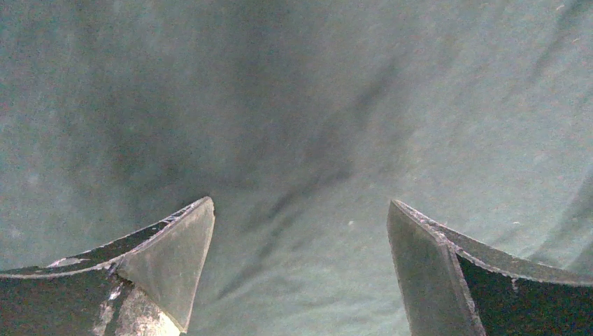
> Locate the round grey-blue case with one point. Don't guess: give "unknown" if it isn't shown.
unknown
> Find a dark cloth and give the pixel. Don't guess: give "unknown" if it isn't shown.
(300, 140)
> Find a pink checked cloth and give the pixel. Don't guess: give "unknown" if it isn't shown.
unknown
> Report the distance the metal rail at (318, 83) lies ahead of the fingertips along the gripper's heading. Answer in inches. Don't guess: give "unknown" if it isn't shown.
unknown
